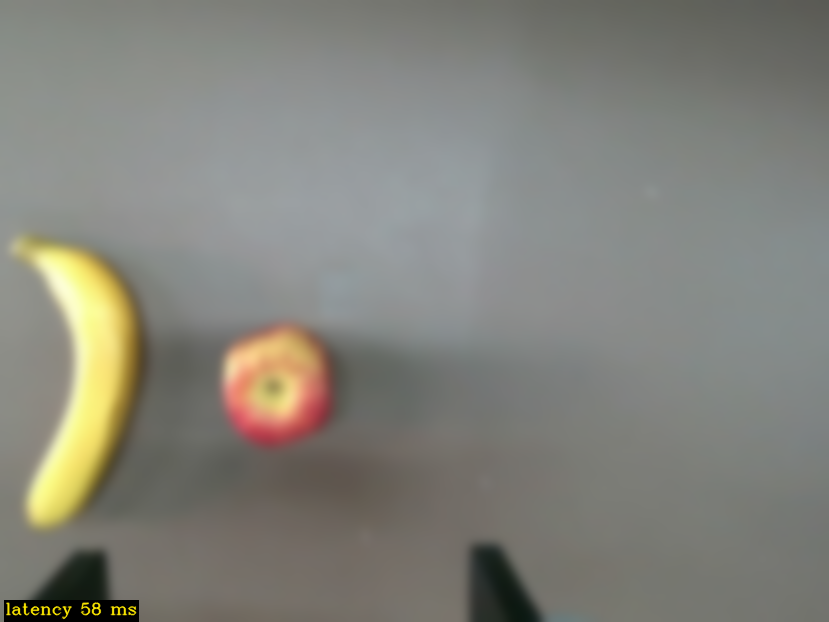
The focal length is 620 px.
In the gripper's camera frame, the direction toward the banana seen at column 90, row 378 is up.
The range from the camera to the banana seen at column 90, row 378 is thirty-eight centimetres.
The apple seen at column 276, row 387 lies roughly twenty centimetres from the fingertips.
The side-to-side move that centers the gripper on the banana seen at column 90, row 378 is fourteen centimetres to the left.
